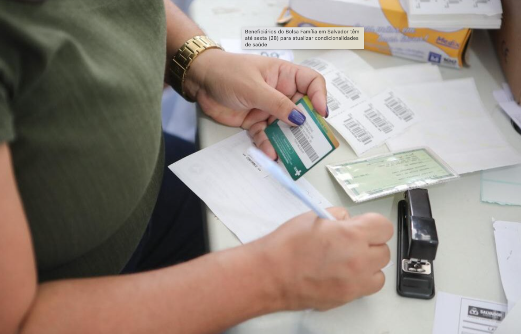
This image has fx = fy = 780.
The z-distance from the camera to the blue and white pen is 0.639 m.
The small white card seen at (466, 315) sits 0.696 m from the camera.
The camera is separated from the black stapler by 0.703 m.
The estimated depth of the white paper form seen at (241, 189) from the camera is 0.779 m.
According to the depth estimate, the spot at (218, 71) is 0.832 m from the camera.
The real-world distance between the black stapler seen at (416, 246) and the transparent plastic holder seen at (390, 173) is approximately 0.106 m.
